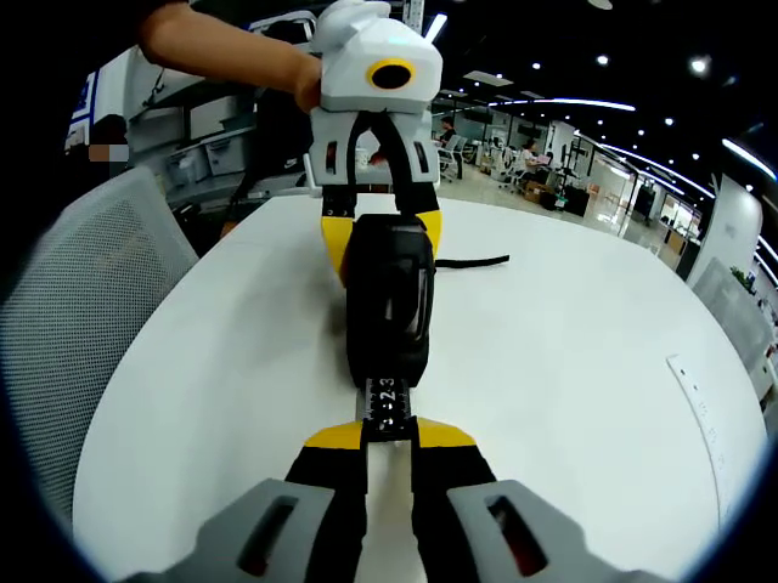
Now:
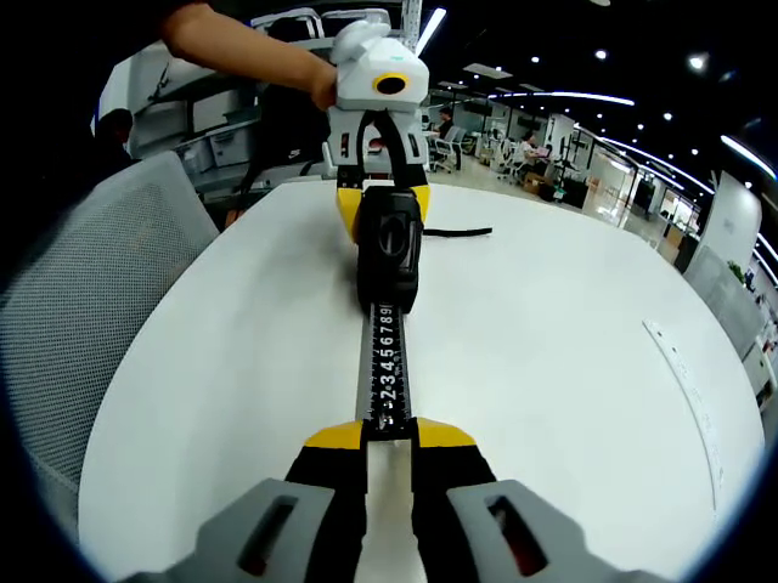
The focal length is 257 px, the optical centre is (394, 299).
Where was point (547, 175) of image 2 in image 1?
[549, 183]
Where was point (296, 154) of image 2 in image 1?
[292, 164]
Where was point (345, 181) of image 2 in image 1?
[332, 207]
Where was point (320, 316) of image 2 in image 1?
[303, 383]
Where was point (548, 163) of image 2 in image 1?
[550, 171]
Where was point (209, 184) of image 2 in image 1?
[205, 193]
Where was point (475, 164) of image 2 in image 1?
[476, 173]
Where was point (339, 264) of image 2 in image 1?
[329, 305]
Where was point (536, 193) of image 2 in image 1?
[538, 202]
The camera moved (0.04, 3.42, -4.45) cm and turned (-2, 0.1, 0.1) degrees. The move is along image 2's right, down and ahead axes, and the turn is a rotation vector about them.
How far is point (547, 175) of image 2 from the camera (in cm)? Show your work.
Same point in image 1: (549, 183)
Lens distortion: too large to triangulate
Depth by eye ≈ 359.1 cm
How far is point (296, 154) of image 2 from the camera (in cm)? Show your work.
Same point in image 1: (292, 164)
Lens distortion: too large to triangulate
Depth by eye ≈ 91.4 cm
